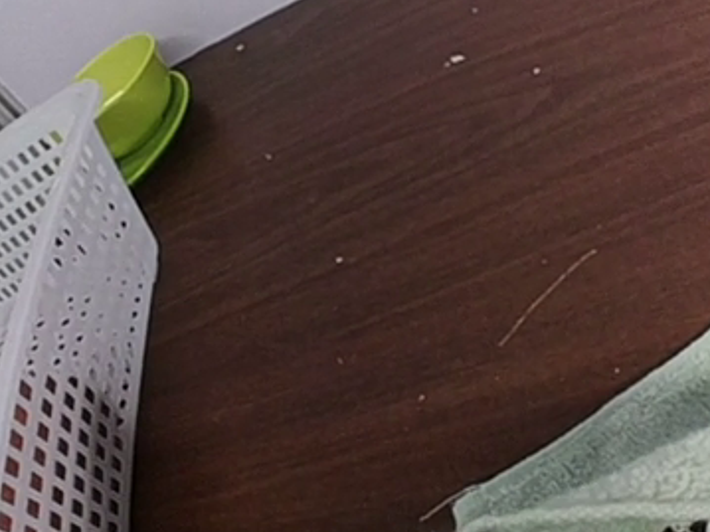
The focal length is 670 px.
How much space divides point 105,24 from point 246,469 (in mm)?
419

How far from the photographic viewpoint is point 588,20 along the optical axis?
0.338m

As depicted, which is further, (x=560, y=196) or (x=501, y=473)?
(x=560, y=196)

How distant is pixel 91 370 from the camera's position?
0.285 metres

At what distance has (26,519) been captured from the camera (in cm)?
21.0

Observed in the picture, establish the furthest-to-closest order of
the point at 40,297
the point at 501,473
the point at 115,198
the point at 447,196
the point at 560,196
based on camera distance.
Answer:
the point at 115,198
the point at 447,196
the point at 560,196
the point at 40,297
the point at 501,473

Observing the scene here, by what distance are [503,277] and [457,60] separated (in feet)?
0.520

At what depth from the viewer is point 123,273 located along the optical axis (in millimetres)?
336

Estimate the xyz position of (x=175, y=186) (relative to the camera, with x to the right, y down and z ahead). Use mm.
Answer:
(-121, -51, 434)

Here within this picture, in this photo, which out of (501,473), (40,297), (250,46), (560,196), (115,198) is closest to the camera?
(501,473)

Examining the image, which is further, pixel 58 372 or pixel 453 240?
pixel 453 240

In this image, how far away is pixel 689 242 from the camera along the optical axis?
237 mm

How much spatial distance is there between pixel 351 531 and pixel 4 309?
0.327 m

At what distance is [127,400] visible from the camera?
1.020 ft

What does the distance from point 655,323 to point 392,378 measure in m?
0.107

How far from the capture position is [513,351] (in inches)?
9.87

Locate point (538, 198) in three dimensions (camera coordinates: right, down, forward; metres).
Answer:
(0.081, -0.030, 0.285)

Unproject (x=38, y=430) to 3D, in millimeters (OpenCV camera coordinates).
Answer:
(-123, 63, 234)

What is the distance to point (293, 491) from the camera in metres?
0.262

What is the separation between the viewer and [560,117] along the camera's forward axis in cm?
30.6

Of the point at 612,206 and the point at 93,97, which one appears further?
the point at 93,97

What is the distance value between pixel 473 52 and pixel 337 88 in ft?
0.300

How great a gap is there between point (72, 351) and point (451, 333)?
16.2 centimetres
